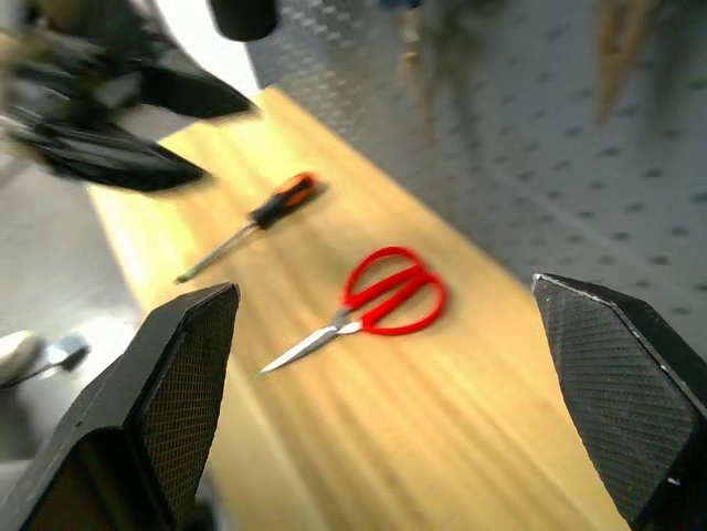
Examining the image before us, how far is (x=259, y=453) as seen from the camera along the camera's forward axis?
0.318m

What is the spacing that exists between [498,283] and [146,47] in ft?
0.989

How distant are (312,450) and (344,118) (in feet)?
1.154

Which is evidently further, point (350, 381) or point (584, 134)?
point (350, 381)

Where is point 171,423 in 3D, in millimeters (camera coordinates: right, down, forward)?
(-27, 24, 67)

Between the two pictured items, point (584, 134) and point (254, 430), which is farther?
point (254, 430)

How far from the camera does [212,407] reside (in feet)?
0.274

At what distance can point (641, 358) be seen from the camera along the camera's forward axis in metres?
0.067

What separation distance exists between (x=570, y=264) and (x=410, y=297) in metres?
0.129

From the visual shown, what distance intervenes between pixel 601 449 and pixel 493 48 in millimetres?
248

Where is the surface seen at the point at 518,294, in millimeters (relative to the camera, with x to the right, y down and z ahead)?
(140, 24, 355)

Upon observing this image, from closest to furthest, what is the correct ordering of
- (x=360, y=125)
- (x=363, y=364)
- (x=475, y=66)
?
(x=475, y=66), (x=363, y=364), (x=360, y=125)

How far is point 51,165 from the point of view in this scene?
208mm

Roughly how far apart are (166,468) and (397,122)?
1.256 feet

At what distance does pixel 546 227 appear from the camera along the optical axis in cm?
31.0

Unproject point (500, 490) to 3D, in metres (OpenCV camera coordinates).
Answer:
(0.097, 0.143, 0.274)

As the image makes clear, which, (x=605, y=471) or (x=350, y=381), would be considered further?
(x=350, y=381)

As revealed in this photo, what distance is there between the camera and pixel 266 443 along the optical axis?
1.052ft

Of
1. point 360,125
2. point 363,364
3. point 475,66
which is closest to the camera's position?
point 475,66

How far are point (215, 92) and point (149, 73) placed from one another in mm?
37

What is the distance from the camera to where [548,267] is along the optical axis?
0.331 meters

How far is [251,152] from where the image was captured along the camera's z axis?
1.792 feet

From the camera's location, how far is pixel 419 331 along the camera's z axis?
1.160 feet
